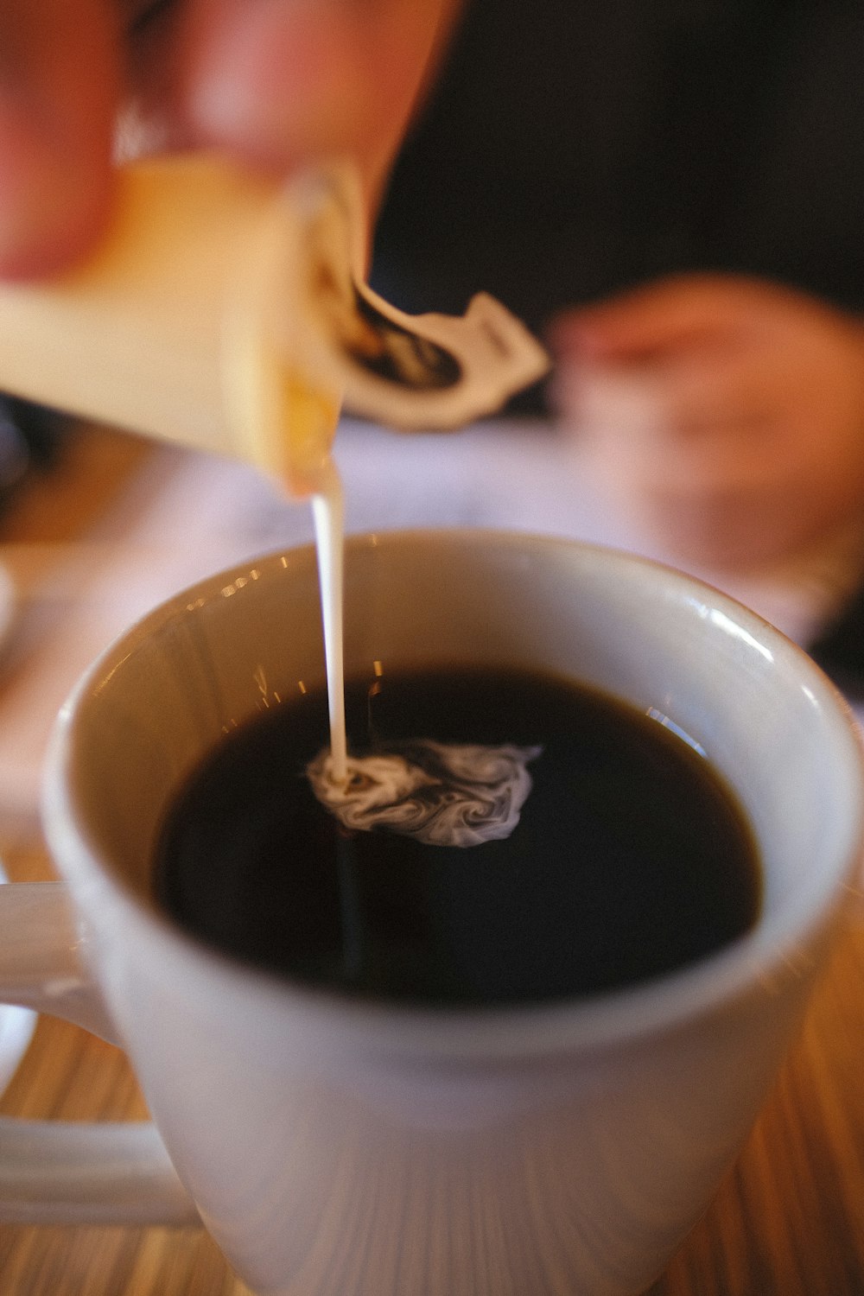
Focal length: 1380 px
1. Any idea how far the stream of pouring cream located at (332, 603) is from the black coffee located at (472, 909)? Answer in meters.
Estimated: 0.040 m.
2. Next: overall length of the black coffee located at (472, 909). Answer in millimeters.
I'd guess 71 mm.
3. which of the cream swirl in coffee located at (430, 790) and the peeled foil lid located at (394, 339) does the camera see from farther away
My answer is the cream swirl in coffee.
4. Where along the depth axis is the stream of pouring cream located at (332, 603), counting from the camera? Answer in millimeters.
It's 166 mm away.
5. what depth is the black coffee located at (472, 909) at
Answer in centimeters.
About 16.2 cm.
